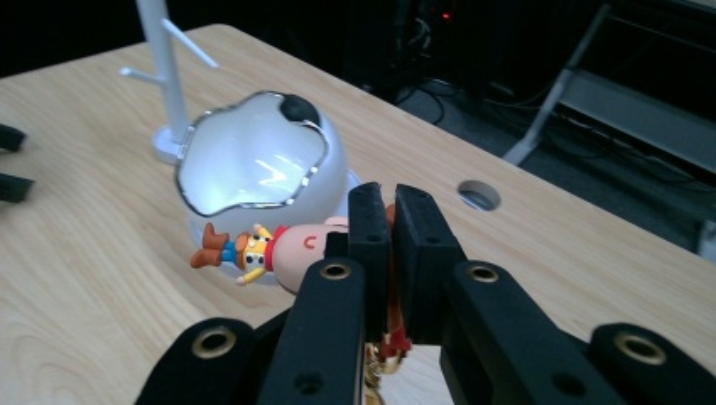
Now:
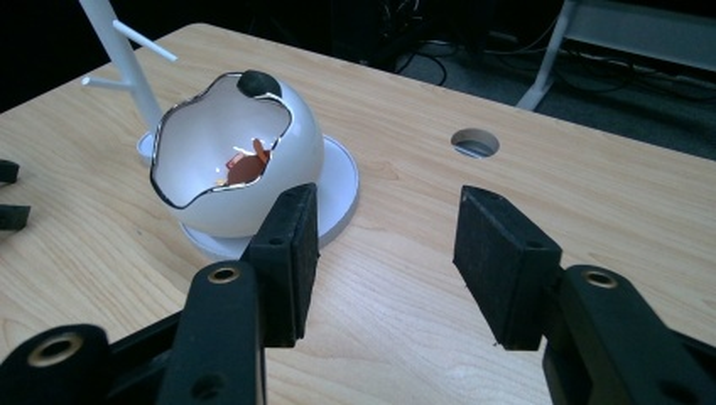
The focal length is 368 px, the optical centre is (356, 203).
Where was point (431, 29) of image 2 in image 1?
[436, 68]
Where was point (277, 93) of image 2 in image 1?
[317, 123]
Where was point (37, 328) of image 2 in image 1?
[27, 311]
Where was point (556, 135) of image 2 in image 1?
[552, 201]
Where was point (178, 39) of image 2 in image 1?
[203, 37]
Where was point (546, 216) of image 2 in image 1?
[537, 278]
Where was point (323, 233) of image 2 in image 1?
hidden
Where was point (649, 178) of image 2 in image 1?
[630, 256]
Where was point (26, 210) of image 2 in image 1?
[28, 183]
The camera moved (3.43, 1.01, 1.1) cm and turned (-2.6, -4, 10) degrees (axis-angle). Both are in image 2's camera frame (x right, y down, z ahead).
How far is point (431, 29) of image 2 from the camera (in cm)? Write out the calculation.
In image 1: (436, 68)
Lens distortion: small
Without the rotation = (436, 68) rotated by (2.6, 4, -10) degrees = (438, 32)
Shift in x = 438 - 431 = 7 px, too small to triangulate
Estimated depth ~ 183.2 cm
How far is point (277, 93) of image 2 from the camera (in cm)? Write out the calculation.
In image 1: (317, 123)
Lens distortion: small
Without the rotation = (317, 123) rotated by (2.6, 4, -10) degrees = (328, 112)
Shift in x = 328 - 277 = 51 px
Pixels from centre = 328 - 356 = -28 px
Depth = (focal length * move right - pixels from centre * move ahead) / shift = (368 * 3.43 - (-28) * 1.1) / 51 = (1262.24 - (-30.8)) / 51 = 1293.04 / 51 = 25.4 cm
